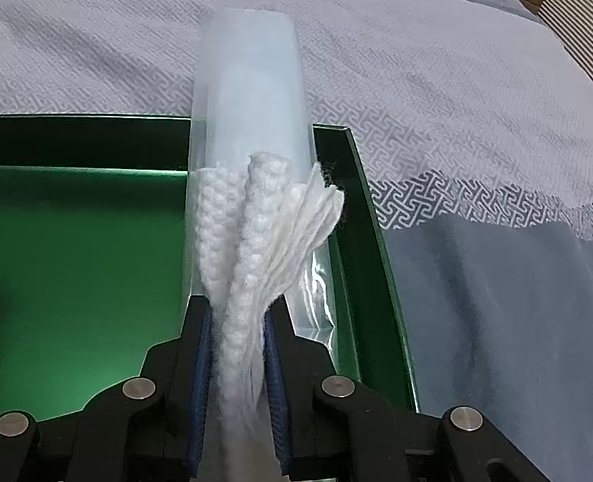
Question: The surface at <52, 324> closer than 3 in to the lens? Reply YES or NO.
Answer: NO

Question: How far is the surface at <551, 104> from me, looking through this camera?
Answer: 31.8 cm

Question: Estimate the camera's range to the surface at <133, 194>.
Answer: 16.8 cm

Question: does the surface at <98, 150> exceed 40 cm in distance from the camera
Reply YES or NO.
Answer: NO

